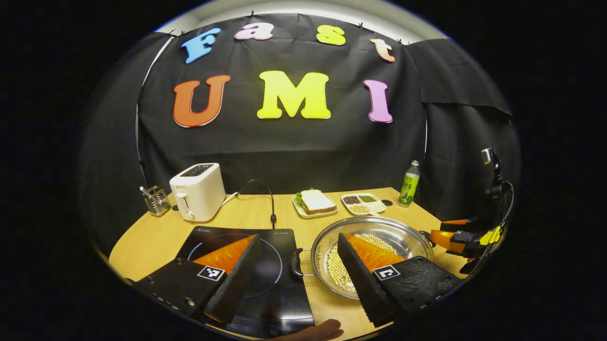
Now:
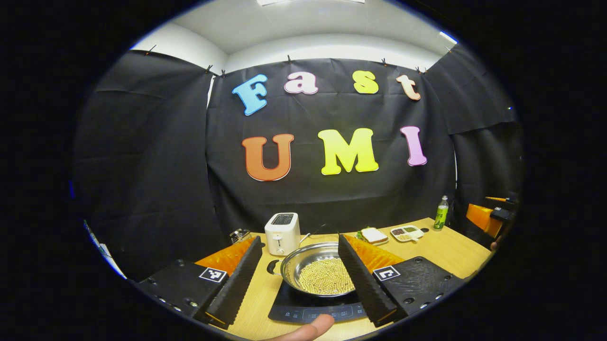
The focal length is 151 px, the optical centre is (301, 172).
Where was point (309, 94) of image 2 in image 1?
[260, 39]
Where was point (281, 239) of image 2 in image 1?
[187, 197]
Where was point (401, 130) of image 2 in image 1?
[364, 82]
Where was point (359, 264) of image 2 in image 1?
on the gripper
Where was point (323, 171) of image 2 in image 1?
[259, 114]
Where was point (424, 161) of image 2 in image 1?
[389, 119]
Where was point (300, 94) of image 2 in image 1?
[250, 40]
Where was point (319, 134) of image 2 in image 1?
[261, 75]
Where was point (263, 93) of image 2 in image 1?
[211, 41]
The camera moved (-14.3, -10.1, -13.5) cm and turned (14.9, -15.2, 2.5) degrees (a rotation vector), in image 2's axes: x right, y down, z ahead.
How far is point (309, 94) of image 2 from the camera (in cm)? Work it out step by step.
Match in image 1: (260, 39)
Lens distortion: too large to triangulate
Depth by eye ≈ 84.4 cm
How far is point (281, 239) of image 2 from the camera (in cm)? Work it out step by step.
Match in image 1: (187, 197)
Lens distortion: too large to triangulate
Depth by eye ≈ 50.7 cm
